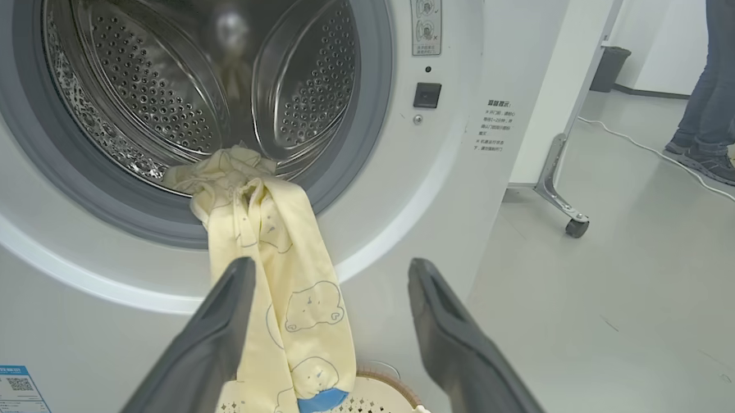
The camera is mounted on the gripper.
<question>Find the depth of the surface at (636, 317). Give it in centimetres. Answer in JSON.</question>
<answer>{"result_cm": 90.4}</answer>
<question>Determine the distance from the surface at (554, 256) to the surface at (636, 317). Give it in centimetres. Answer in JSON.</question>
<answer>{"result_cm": 22.4}</answer>
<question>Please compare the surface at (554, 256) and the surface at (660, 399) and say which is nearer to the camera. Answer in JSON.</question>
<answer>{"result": "surface at (660, 399)"}</answer>
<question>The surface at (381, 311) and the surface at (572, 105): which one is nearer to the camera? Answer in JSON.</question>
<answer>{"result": "surface at (381, 311)"}</answer>
